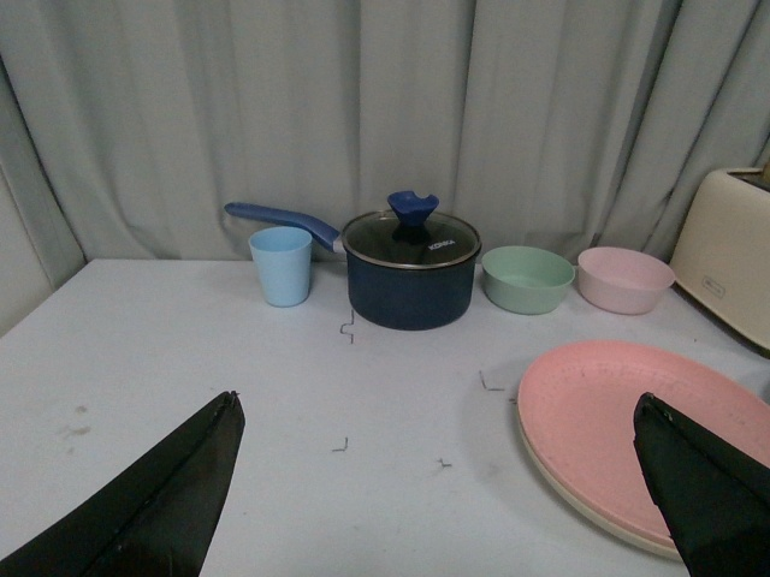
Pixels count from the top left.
With 700 millimetres more along my pointing direction, would I still be short of the pink plate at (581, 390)? Answer yes or no. no
Do I correct left or right to get aligned with the pink plate? right
